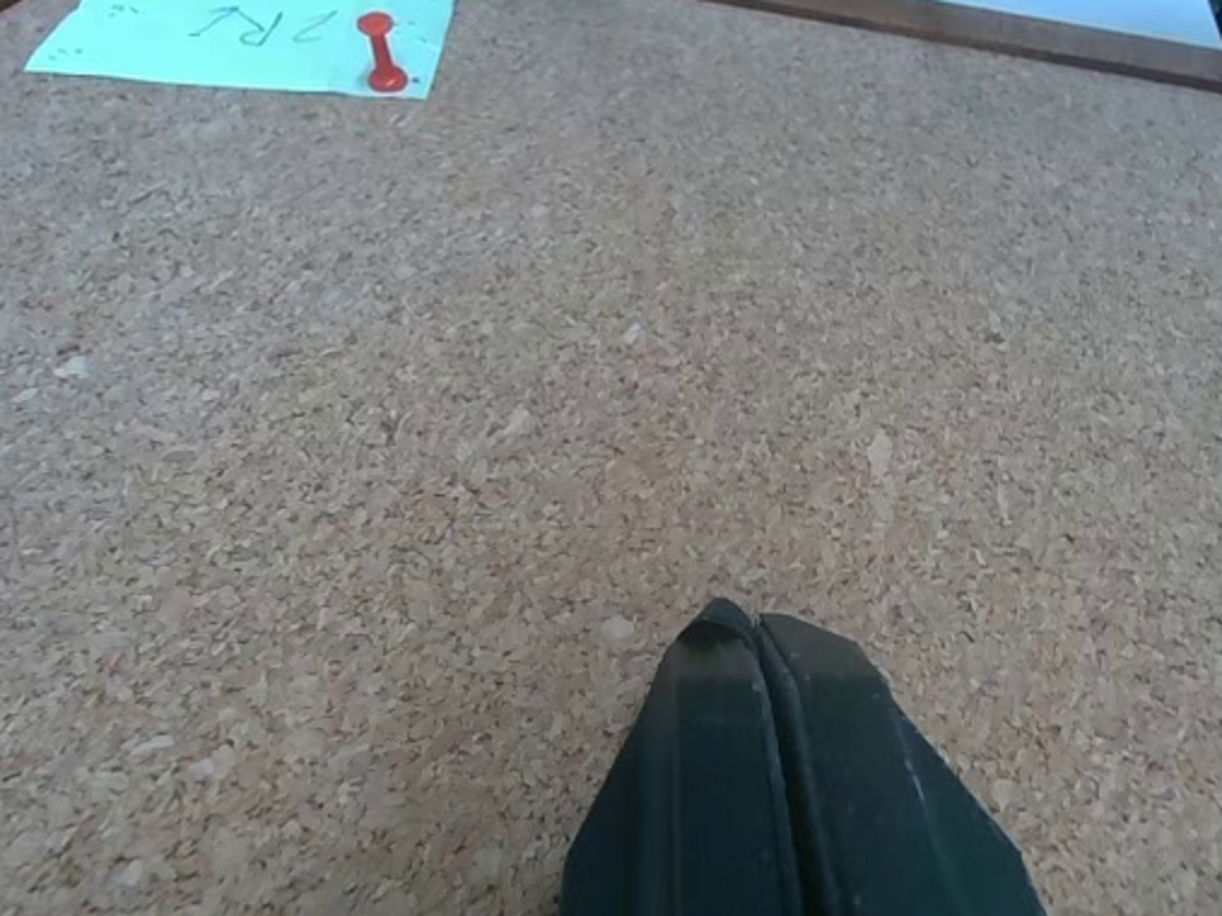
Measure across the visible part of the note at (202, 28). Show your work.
Physical size ≈ 7.6 cm
Edges: (61, 21), (444, 40)
Size in pixels = √((444 − 61)² + (40 − 21)²) = 383 px
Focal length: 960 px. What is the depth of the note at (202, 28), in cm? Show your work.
Depth = focal length × physical size / size in pixels = 960 × 7.6 / 383 = 19.0 cm
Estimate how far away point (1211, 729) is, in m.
0.106
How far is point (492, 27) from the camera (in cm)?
20.2
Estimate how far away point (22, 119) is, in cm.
16.6
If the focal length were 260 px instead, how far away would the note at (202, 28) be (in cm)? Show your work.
Depth = focal length × physical size / size in pixels = 260 × 7.6 / 383 = 5.2 cm
